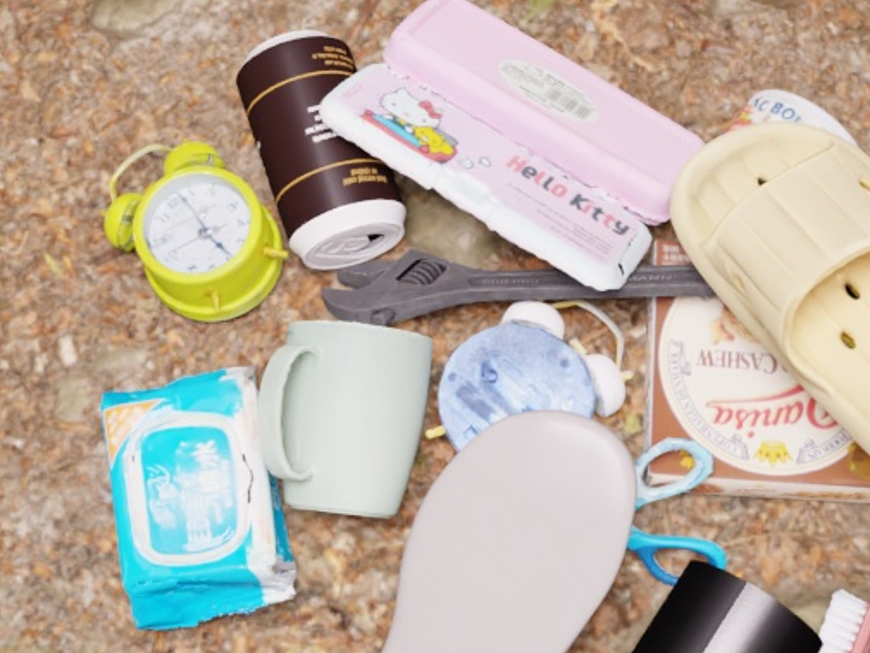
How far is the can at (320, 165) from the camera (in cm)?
93.5
